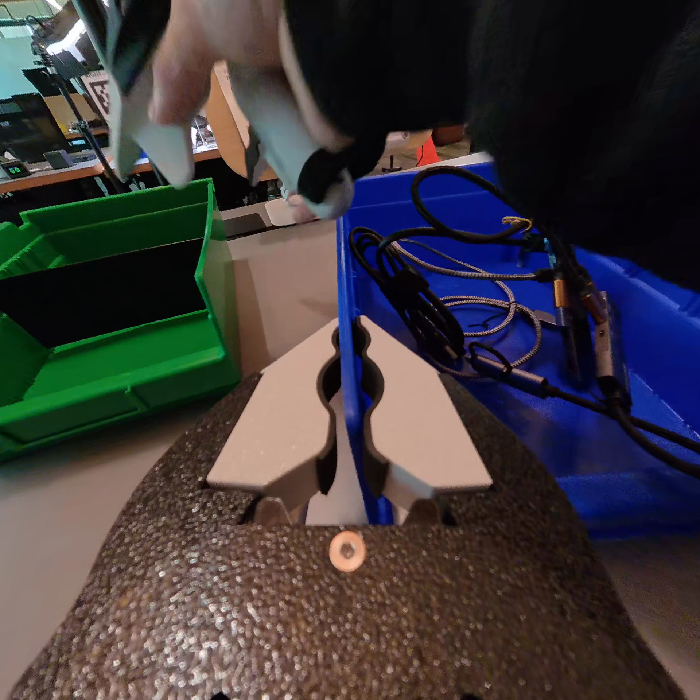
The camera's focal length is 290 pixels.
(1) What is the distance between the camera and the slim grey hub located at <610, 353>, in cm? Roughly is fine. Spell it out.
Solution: seventeen centimetres
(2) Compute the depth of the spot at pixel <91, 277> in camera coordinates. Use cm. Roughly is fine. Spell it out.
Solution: twenty-seven centimetres
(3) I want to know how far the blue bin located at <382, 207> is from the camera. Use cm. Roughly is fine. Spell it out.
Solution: thirty centimetres
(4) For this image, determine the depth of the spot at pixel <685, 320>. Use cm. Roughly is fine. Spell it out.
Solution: seventeen centimetres
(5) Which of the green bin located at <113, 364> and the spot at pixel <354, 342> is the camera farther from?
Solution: the green bin located at <113, 364>
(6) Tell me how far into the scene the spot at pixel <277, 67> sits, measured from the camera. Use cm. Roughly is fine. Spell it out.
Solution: twelve centimetres
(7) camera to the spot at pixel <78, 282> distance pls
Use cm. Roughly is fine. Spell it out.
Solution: twenty-seven centimetres
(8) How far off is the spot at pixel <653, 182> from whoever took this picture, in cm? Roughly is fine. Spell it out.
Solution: seven centimetres
